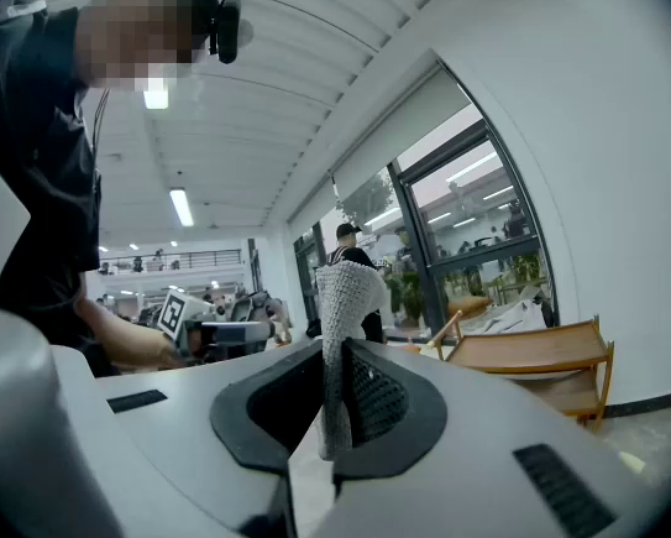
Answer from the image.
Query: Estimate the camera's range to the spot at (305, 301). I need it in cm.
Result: 360.5 centimeters.
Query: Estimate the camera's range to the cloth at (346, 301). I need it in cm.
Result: 10.4 centimeters.
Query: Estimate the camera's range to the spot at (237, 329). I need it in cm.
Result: 24.4 centimeters.
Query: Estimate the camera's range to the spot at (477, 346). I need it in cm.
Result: 73.1 centimeters.
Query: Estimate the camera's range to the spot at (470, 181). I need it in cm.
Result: 108.2 centimeters.
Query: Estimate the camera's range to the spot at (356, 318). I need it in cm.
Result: 10.3 centimeters.
